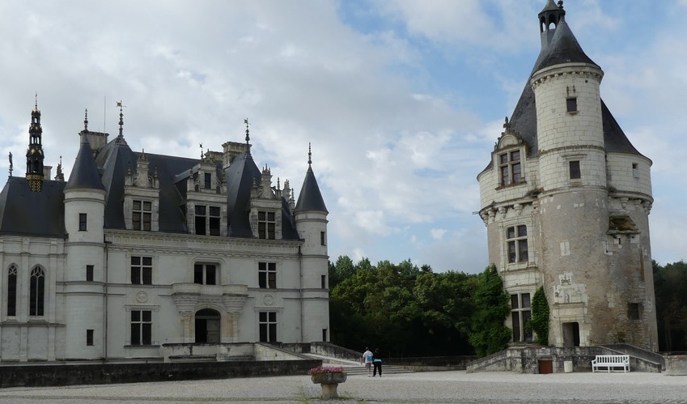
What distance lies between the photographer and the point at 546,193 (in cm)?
3477

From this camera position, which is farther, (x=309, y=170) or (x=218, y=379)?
(x=309, y=170)

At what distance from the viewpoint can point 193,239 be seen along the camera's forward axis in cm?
4130

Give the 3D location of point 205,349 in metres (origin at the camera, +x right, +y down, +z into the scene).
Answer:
(-6.45, 6.86, 39.33)

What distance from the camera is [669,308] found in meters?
53.6

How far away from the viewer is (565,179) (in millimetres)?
34213

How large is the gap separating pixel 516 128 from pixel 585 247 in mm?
7047

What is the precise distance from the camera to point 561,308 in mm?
33689

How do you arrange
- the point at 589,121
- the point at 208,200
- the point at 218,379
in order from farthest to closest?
the point at 208,200 > the point at 589,121 > the point at 218,379

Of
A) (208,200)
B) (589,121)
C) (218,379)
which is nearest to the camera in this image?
(218,379)

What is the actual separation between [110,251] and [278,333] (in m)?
9.44

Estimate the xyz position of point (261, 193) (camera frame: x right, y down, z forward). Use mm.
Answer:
(-4228, -460, 43607)

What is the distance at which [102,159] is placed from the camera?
1732 inches

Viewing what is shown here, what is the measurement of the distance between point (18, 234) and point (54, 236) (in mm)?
1566

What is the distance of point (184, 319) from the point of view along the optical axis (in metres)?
40.4

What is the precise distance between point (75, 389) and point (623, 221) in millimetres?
21961

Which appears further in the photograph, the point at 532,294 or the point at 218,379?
the point at 532,294

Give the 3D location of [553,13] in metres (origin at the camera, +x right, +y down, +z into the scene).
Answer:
(10.18, -9.17, 41.15)

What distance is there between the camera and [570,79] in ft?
114

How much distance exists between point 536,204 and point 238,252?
15335 mm

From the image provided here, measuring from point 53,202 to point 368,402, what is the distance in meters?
26.0

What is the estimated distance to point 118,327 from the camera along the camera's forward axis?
39.0 meters
